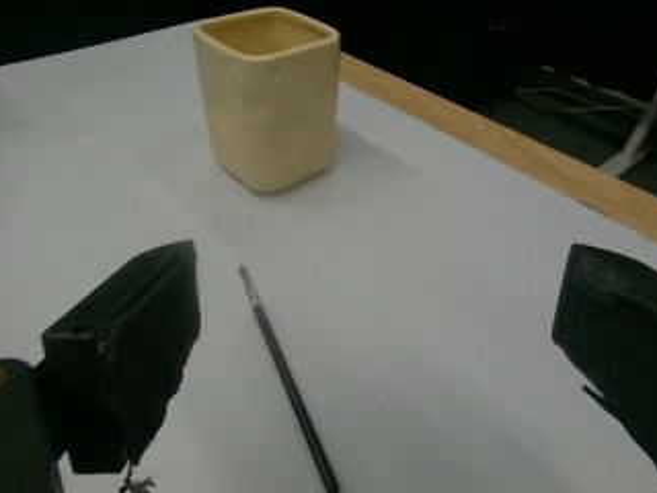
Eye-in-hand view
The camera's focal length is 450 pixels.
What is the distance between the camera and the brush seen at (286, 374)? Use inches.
9.6

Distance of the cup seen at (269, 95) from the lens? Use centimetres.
28.8

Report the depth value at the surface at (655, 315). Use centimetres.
6.7

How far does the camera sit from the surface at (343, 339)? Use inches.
10.3

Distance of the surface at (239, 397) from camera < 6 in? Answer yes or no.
no

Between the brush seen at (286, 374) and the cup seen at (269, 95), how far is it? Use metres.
0.174

